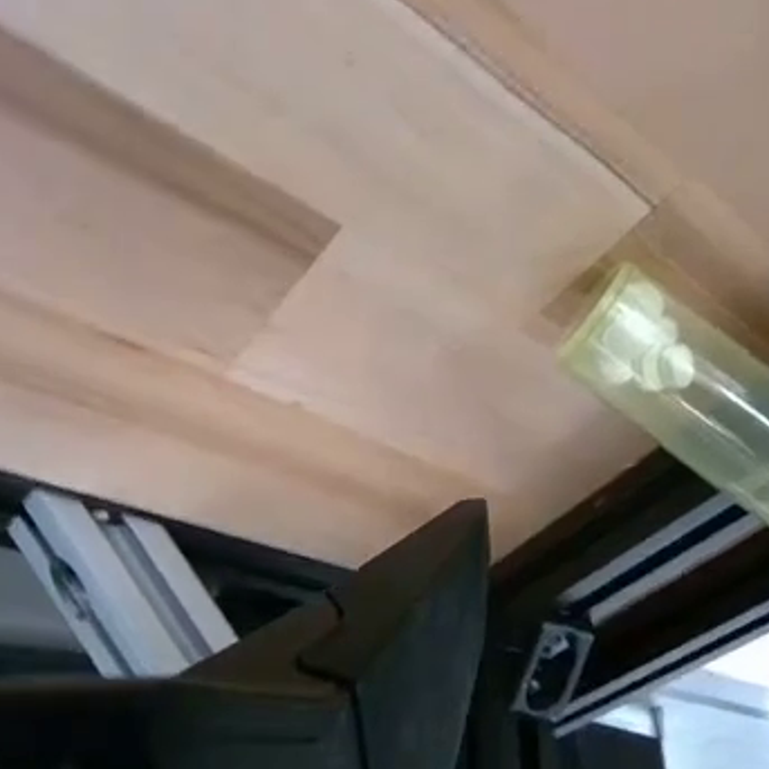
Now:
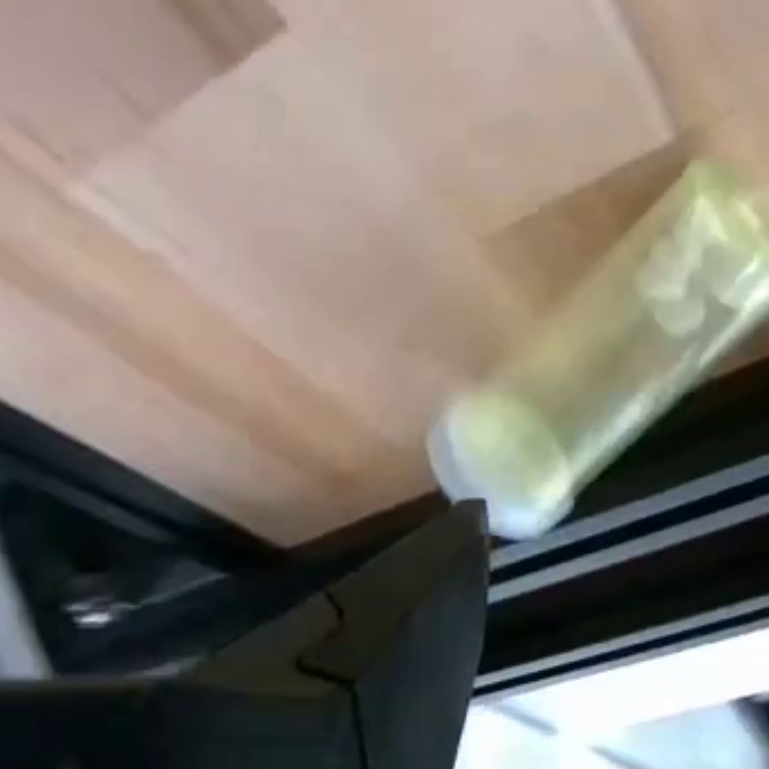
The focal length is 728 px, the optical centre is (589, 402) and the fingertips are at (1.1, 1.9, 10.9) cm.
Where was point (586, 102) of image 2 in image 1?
[570, 206]
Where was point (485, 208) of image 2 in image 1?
[519, 305]
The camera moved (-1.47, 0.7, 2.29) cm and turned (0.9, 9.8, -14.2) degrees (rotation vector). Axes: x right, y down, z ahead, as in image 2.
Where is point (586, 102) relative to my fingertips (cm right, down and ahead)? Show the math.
In image 1: (570, 206)
Lens distortion: small
Without the rotation = (570, 206) rotated by (-0.9, -9.8, 14.2) degrees = (494, 201)
Shift in y = 201 - 102 = 99 px
Pixels from centre = 201 - 402 = -201 px
Depth = (focal length × move down - pixels from centre × move ahead) / shift = (728 × 0.7 - (-201) × 2.29) / 99 = (509.6 - (-460.29)) / 99 = 969.89 / 99 = 9.8 cm
Right of the camera = (x - centre x) × depth / focal length = (586 - 589) × 9.8 / 728 = 0.0 cm
Down from the camera = (y - centre y) × depth / focal length = (102 - 402) × 9.8 / 728 = -4.0 cm
Offset = (right, down, depth) - fingertips = (0.0, -4.0, 9.8) - (1.1, 1.9, 10.9) = (-1.1, -5.9, -1.1) cm
Is that point where the fingertips would close? no
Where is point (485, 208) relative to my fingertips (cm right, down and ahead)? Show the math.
In image 1: (519, 305)
Lens distortion: small
Without the rotation = (519, 305) rotated by (-0.9, -9.8, 14.2) degrees = (417, 284)
Shift in y = 284 - 208 = 76 px
Pixels from centre = 284 - 402 = -118 px
Depth = (focal length × move down - pixels from centre × move ahead) / shift = (728 × 0.7 - (-118) × 2.29) / 76 = (509.6 - (-270.22)) / 76 = 779.82 / 76 = 10.3 cm
Right of the camera = (x - centre x) × depth / focal length = (485 - 589) × 10.3 / 728 = -1.5 cm
Down from the camera = (y - centre y) × depth / focal length = (208 - 402) × 10.3 / 728 = -2.7 cm
Offset = (right, down, depth) - fingertips = (-1.5, -2.7, 10.3) - (1.1, 1.9, 10.9) = (-2.6, -4.6, -0.6) cm
Is that point where the fingertips would close? no
